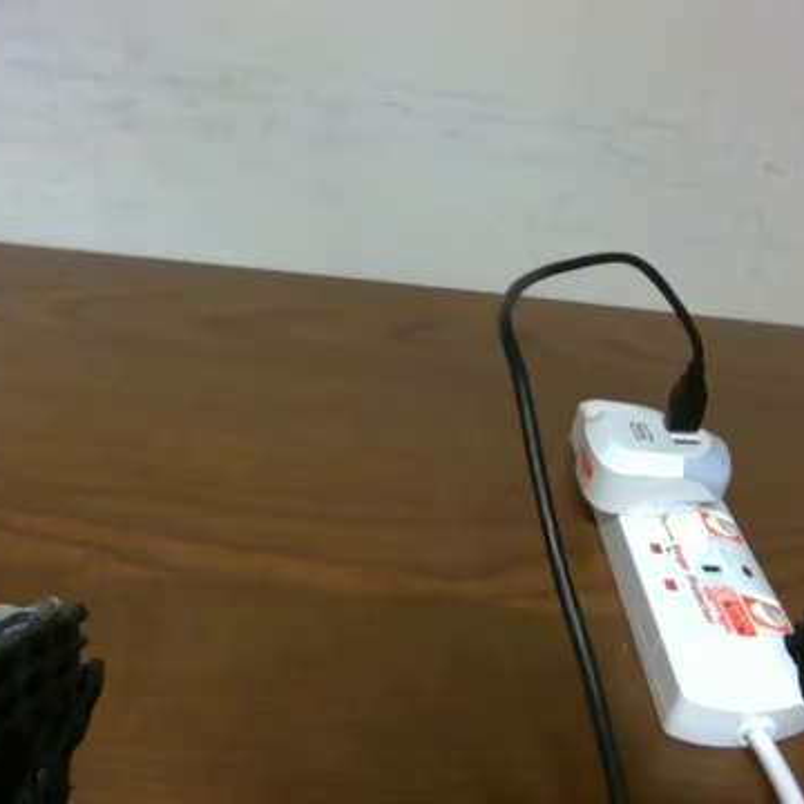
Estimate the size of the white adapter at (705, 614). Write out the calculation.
True span ≈ 15.8 cm
Opposite edges: (634, 405), (749, 743)
Apparent span = sqrt((749 - 634)^2 + (743 - 405)^2) = 357 px
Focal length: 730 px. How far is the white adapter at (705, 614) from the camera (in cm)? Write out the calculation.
Depth = focal length * true span / apparent span = 730 * 15.8 / 357 = 32.3 cm
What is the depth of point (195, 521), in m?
0.345
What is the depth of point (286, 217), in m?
0.598
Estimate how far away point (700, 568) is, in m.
0.324
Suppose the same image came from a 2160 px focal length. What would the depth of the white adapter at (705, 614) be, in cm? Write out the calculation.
Depth = focal length * true span / apparent span = 2160 * 15.8 / 357 = 95.6 cm
